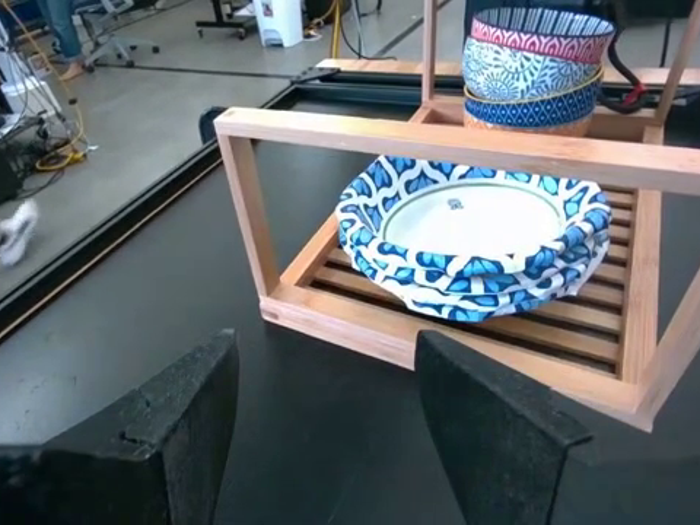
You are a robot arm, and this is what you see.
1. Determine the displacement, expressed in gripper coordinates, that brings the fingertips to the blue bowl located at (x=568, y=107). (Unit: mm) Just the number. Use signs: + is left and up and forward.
(-236, 47, 338)
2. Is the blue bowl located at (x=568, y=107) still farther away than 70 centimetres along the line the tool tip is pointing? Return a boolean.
False
